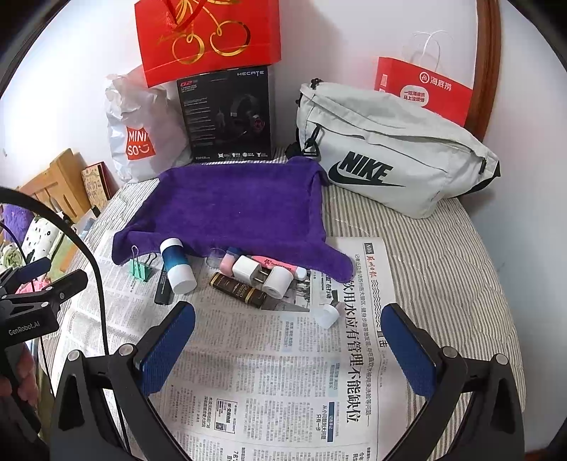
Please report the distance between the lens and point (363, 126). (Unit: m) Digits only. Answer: 0.341
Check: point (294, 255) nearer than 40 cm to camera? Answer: Yes
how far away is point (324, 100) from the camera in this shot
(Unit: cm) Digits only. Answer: 32.8
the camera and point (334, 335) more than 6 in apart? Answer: Yes
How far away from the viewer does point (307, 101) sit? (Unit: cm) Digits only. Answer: 34.5
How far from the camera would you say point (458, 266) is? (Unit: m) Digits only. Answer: 0.292
